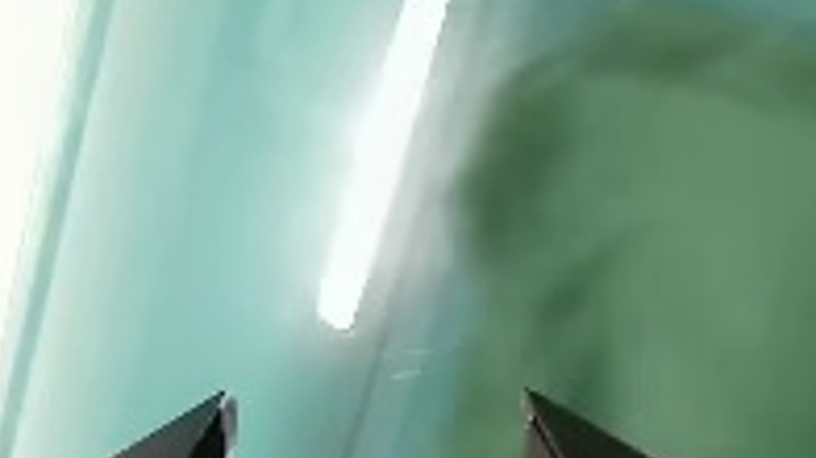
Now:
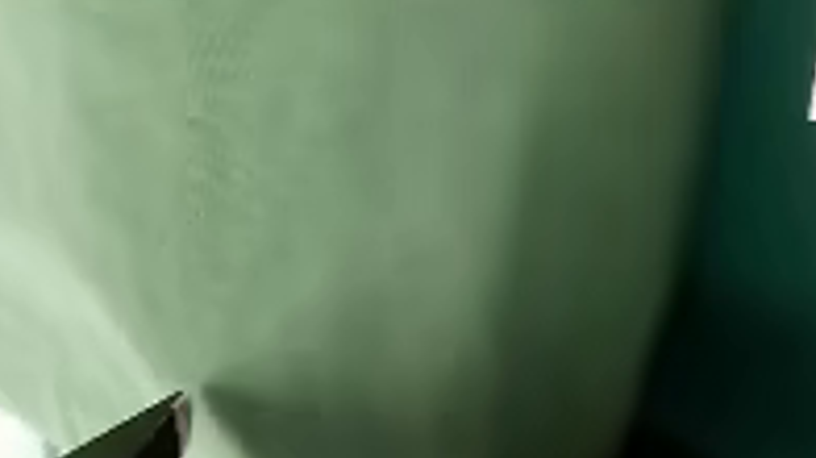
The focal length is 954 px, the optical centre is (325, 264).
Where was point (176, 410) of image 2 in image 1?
on the gripper
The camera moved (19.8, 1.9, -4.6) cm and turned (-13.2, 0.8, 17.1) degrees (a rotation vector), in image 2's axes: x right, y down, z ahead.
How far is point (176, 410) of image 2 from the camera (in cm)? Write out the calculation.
Match in image 1: it moves with the camera, so can't triangulate
Depth by eye: about 16.1 cm
